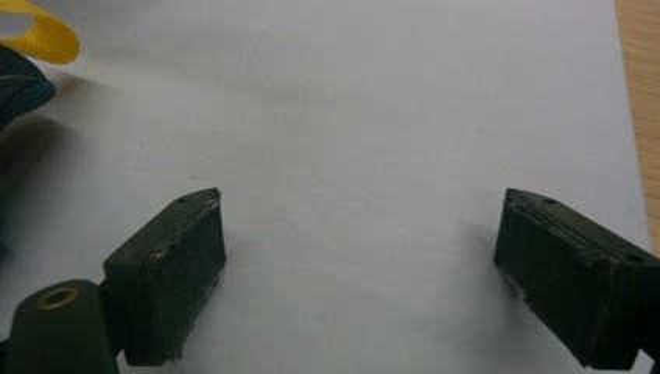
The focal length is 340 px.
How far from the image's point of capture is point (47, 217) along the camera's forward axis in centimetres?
11.0

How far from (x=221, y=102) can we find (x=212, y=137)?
17mm

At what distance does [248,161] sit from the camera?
12.1 centimetres

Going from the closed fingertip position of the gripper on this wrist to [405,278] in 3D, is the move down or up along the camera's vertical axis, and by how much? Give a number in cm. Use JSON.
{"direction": "down", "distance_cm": 2.1}

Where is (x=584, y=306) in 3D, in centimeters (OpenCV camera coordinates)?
(4.8, 2.3, 6.3)

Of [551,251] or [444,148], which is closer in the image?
[551,251]

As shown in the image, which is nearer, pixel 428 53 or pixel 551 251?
pixel 551 251

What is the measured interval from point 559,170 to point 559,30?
0.08 m

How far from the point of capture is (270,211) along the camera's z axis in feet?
0.37

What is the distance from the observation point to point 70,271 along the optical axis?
0.10 metres

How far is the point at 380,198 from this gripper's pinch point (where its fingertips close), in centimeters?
0.9

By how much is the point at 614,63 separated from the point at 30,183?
0.23 m

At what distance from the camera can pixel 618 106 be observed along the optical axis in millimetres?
132

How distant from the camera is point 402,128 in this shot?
0.416 ft

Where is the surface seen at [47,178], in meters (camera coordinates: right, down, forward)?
(-0.098, -0.003, 0.117)

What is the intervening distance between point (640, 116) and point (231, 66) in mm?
181

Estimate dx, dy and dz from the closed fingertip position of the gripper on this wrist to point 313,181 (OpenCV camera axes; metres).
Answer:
(-0.014, -0.008, 0.005)

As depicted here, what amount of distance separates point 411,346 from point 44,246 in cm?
11.6

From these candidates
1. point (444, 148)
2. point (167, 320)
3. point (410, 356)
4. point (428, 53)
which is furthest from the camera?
point (428, 53)

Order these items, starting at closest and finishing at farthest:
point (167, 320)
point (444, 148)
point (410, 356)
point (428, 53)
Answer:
1. point (167, 320)
2. point (410, 356)
3. point (444, 148)
4. point (428, 53)

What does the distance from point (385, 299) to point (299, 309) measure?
0.03 m

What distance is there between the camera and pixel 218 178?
0.12m

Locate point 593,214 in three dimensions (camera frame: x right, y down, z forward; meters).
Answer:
(0.087, 0.009, 0.111)

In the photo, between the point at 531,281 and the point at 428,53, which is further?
the point at 428,53

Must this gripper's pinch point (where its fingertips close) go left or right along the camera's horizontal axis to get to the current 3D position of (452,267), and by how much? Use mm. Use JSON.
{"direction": "right", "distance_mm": 28}

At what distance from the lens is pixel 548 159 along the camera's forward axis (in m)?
0.12

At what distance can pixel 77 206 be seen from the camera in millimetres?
112
